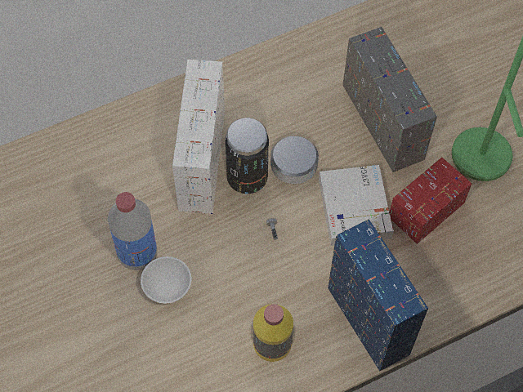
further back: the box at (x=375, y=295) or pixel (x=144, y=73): Pixel (x=144, y=73)
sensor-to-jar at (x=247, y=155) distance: 6 feet
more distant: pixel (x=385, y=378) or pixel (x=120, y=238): Pixel (x=385, y=378)
